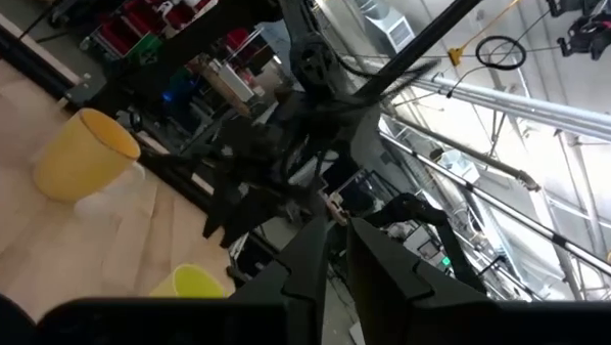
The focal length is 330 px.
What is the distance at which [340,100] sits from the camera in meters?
0.40

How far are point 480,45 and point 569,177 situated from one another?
170.5 cm

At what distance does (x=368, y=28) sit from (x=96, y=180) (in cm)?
420.5

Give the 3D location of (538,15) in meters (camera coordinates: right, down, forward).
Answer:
(1.720, -1.151, 2.407)

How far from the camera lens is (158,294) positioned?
1.048ft

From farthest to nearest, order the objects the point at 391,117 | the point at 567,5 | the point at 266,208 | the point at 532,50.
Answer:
the point at 391,117 → the point at 532,50 → the point at 567,5 → the point at 266,208

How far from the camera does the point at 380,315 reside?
72mm

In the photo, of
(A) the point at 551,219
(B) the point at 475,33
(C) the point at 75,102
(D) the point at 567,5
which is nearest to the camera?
(C) the point at 75,102

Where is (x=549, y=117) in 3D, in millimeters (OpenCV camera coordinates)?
(1899, -430, 2539)

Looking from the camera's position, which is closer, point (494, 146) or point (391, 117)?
point (494, 146)

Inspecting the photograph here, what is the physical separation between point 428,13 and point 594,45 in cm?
177.8

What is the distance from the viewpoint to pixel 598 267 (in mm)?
3093

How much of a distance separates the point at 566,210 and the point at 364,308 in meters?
4.35

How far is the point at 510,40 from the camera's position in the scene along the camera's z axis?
7.207 feet

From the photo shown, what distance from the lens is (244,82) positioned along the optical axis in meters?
2.56

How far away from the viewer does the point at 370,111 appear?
0.39 metres

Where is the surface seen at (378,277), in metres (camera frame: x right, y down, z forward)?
(0.016, 0.023, 0.072)

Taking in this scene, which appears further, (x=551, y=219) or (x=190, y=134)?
(x=551, y=219)

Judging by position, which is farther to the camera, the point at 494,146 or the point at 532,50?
the point at 494,146

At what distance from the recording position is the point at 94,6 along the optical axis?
3.39 m

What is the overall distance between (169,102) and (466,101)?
9.984 feet

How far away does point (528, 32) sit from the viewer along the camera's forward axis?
8.418ft

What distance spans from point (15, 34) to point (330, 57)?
619 millimetres
